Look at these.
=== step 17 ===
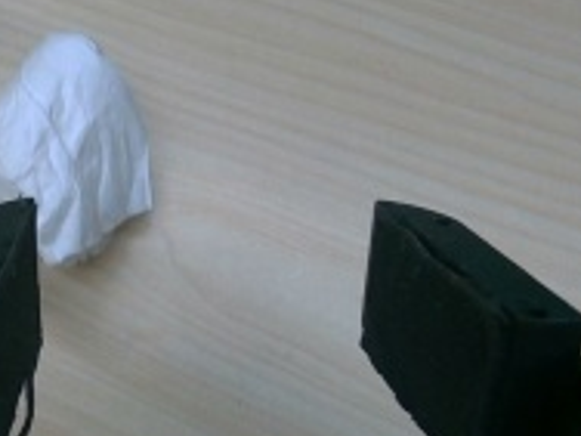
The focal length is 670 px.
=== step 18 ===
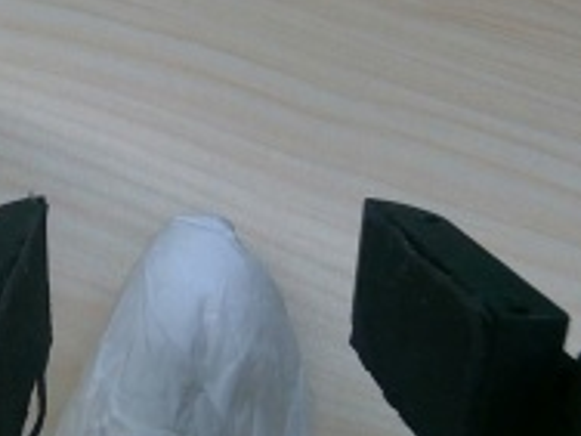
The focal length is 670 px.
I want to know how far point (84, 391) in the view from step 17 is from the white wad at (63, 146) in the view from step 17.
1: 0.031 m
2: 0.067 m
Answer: 2
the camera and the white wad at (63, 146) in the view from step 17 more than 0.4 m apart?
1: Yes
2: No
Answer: 2
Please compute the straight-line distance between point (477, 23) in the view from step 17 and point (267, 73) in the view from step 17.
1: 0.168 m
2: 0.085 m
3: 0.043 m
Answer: 2
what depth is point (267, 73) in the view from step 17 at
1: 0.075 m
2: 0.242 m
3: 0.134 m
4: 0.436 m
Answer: 2
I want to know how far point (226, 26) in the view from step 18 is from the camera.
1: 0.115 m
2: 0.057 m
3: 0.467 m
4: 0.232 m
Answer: 4
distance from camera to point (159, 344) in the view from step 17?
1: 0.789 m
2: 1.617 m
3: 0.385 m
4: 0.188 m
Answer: 4
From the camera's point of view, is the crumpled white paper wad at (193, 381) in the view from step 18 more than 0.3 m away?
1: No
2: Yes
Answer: 1
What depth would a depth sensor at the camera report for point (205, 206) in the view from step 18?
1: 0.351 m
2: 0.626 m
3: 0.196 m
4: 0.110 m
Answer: 3
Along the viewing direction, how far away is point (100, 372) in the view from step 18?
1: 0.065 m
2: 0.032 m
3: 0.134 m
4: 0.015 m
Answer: 3
